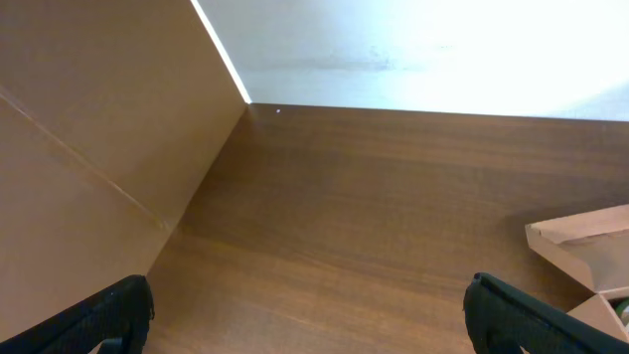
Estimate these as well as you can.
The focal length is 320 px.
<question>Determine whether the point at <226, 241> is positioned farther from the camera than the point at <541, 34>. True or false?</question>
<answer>true</answer>
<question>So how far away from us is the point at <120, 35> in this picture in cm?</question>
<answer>58</answer>
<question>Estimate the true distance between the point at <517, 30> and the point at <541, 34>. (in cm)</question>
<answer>4</answer>
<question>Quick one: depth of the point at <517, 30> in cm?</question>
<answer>56</answer>
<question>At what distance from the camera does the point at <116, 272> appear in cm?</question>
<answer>61</answer>
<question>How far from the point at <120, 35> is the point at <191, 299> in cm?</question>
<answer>51</answer>
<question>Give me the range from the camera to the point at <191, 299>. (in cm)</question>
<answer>62</answer>
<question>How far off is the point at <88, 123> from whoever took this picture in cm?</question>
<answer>54</answer>
